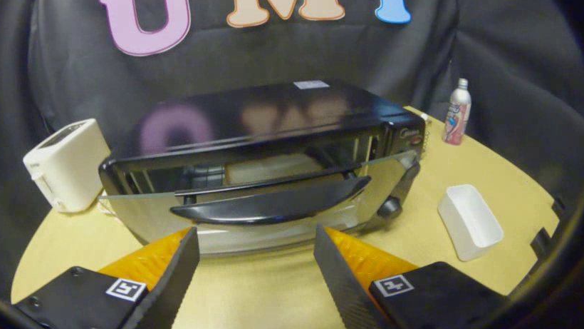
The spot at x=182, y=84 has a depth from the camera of 56.4 cm.
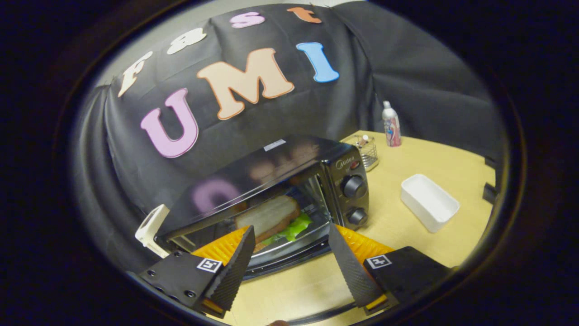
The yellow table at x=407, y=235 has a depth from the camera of 18.6 cm.
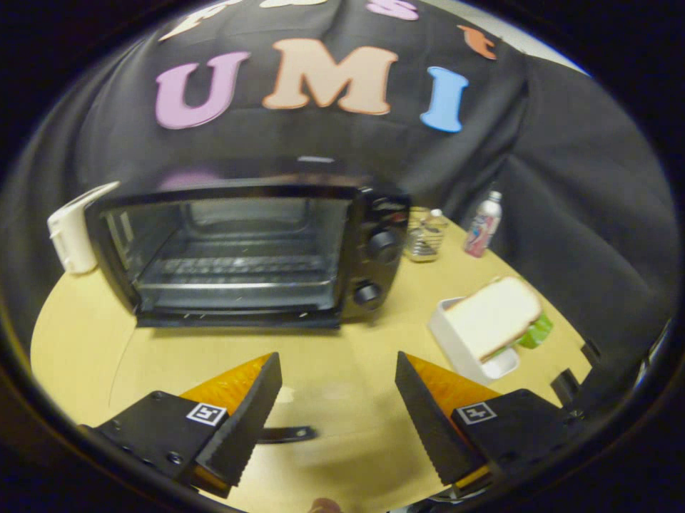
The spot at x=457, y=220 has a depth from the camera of 93.3 cm.
